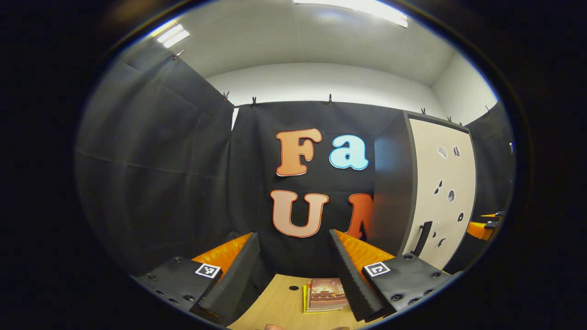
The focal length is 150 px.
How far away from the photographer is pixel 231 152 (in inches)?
38.24

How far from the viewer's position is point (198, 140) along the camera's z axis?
2.170 ft

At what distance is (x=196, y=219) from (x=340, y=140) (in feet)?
3.23

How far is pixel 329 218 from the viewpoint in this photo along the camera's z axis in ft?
2.62

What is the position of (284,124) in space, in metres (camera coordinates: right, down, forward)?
(-0.054, -0.319, 0.986)

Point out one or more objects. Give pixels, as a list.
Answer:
- wooden table [274,305]

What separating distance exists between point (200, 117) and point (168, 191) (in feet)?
1.58

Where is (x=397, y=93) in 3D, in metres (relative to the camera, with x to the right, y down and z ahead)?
(1.370, -1.055, 1.288)

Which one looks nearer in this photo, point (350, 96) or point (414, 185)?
point (414, 185)

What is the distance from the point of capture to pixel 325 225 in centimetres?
79.6

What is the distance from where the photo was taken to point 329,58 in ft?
4.76

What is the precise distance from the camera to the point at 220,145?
870 millimetres

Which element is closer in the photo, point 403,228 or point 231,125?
point 403,228

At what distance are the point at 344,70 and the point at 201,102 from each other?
1.72 metres

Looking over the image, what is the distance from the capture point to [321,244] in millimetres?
778

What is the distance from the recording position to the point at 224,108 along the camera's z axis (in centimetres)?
90.2

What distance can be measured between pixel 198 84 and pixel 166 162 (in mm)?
537

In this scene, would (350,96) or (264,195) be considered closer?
(264,195)
